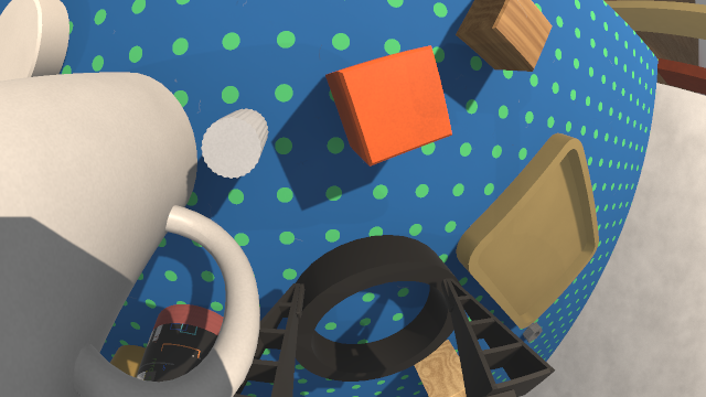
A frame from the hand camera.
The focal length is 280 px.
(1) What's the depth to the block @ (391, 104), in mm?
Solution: Approximately 81 mm.
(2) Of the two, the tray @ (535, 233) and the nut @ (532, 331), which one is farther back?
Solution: I'd go with the nut.
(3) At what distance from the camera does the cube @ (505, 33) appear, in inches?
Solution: Looks like 3.2 in.
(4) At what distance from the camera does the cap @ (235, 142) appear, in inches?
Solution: Its depth is about 3.0 in.
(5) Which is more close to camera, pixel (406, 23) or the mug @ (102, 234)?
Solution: Closer: the mug @ (102, 234)
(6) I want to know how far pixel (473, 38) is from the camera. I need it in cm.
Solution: That's 9.7 cm.
